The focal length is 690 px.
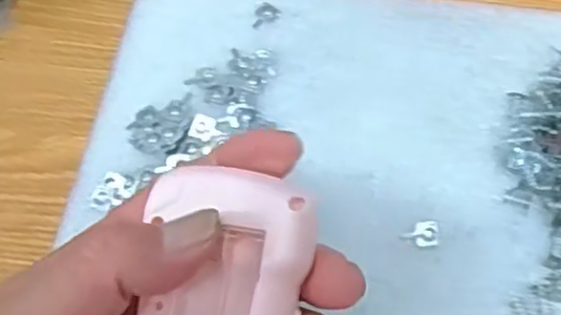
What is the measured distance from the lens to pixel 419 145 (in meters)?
0.284

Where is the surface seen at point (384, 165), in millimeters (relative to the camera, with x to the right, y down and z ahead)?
(43, 3, 281)

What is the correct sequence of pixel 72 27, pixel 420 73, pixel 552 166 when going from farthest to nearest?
pixel 72 27 → pixel 420 73 → pixel 552 166

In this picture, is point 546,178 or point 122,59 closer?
point 546,178

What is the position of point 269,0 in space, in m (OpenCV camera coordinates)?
(-0.004, -0.072, 0.316)

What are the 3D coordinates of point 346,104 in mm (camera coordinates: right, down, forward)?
(29, -23, 293)

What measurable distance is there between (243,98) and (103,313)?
0.449ft

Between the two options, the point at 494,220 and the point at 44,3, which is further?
the point at 44,3

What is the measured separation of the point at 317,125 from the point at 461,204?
6.8 centimetres

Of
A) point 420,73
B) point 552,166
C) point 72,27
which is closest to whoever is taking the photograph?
point 552,166

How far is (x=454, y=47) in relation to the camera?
0.301 m

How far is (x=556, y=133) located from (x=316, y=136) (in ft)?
0.320

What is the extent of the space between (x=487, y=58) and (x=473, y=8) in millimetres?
29

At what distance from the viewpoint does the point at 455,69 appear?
0.973 feet

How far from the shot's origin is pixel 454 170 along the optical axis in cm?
27.8

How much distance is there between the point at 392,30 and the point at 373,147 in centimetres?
5.9

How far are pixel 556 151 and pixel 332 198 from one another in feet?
0.301

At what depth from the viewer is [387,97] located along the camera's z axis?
29.4 centimetres

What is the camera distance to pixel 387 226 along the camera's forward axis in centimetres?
26.8

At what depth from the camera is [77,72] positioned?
320mm

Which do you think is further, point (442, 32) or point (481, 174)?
point (442, 32)

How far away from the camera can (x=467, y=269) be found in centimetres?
26.1

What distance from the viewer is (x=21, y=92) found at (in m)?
0.318
